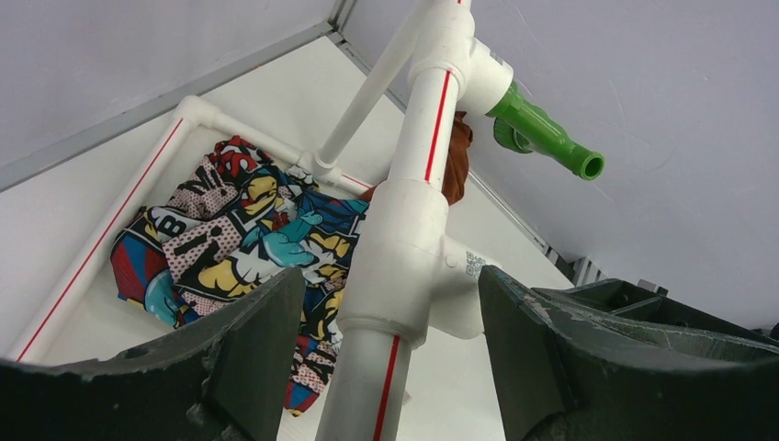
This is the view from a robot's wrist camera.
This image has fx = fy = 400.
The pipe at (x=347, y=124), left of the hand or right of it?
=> Left
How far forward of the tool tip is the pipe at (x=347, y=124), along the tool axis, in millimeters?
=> 308 millimeters
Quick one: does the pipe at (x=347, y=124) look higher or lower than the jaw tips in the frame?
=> Higher
